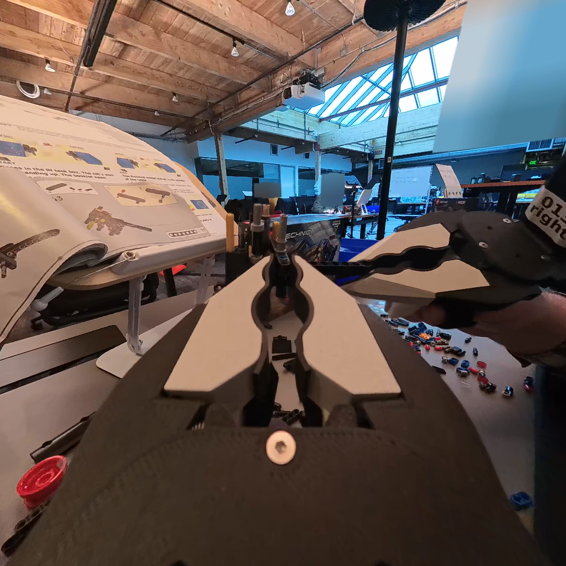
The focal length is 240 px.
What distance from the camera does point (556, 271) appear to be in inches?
6.64

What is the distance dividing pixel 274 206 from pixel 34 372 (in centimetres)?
446.8

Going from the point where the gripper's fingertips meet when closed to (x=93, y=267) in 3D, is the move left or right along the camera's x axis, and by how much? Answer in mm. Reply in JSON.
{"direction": "left", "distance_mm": 208}

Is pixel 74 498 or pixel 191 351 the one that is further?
pixel 191 351

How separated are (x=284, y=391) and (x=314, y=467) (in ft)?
0.924

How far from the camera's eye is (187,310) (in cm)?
53.7

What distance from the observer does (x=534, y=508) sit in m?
0.182

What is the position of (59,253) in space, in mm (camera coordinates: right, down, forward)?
(-199, -26, 211)

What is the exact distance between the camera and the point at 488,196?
2.369 m

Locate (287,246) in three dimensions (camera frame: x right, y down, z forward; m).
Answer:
(0.009, -0.070, 0.460)

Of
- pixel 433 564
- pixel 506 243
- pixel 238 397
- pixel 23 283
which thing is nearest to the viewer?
pixel 433 564

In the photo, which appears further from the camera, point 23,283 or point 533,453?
point 533,453

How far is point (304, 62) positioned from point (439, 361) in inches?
217.45

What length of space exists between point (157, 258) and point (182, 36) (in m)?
5.393

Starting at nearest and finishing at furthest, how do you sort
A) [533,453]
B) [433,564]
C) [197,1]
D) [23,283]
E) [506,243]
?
1. [433,564]
2. [506,243]
3. [23,283]
4. [533,453]
5. [197,1]

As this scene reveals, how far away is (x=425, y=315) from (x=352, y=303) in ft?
0.458

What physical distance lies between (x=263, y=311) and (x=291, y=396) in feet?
0.775

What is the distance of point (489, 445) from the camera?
0.765 ft

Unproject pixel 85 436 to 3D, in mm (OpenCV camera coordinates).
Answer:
(-45, 35, 55)

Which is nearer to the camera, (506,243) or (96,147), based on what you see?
(506,243)

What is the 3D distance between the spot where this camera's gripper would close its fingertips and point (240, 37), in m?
5.395

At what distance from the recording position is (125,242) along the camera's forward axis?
0.921ft

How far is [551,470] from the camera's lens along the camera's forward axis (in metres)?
0.197

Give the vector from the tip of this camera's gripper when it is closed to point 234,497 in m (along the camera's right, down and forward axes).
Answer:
(-0.009, 0.054, -0.109)

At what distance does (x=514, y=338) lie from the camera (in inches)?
8.75

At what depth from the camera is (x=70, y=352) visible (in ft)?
1.328

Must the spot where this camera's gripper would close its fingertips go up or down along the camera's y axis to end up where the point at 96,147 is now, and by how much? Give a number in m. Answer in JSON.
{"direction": "up", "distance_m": 0.196}
